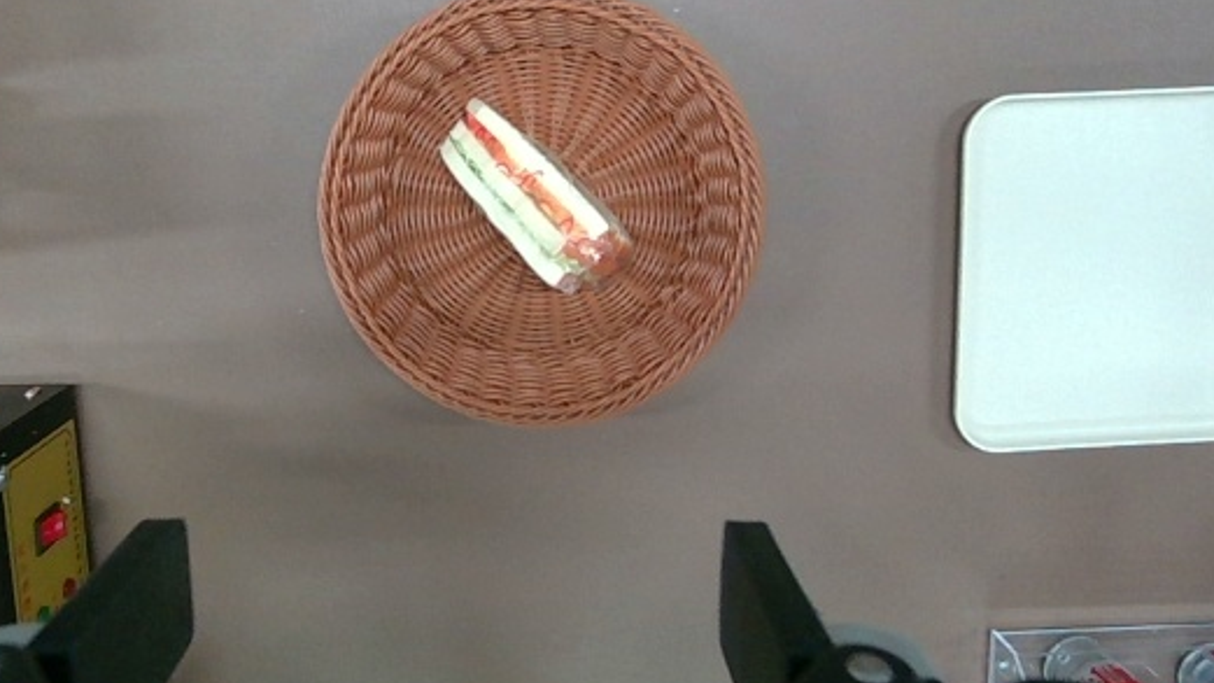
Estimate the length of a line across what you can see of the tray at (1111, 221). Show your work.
True size: about 25.4 cm
Endpoints: (1111, 92), (1111, 444)
Apparent size = 444 - 92 = 352 px
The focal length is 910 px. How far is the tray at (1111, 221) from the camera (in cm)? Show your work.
Distance = focal length * true size / apparent size = 910 * 25.4 / 352 = 65.7 cm
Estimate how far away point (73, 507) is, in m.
0.627
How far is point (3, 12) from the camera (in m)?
0.593
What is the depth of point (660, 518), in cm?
66.0
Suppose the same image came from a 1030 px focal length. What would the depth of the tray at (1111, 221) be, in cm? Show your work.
Distance = focal length * true size / apparent size = 1030 * 25.4 / 352 = 74.3 cm
